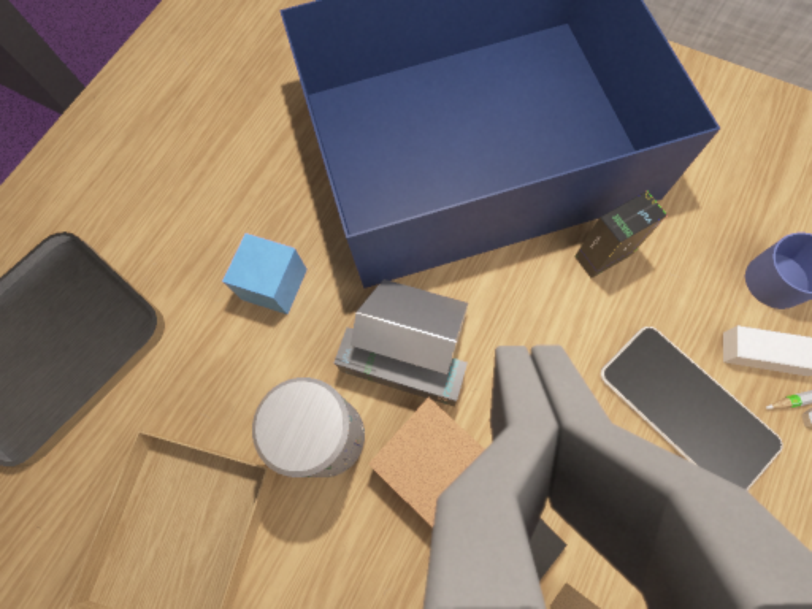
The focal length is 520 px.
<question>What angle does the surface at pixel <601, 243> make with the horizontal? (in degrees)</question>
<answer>90 deg</answer>
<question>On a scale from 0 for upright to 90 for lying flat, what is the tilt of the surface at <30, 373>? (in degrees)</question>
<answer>90 deg</answer>
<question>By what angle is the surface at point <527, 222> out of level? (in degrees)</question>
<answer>90 deg</answer>
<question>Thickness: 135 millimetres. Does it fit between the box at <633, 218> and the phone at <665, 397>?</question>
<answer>No</answer>
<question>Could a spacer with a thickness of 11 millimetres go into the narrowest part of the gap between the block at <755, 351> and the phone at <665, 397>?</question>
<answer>Yes</answer>
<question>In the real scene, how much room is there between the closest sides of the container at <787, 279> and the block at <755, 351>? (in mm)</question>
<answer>33 millimetres</answer>
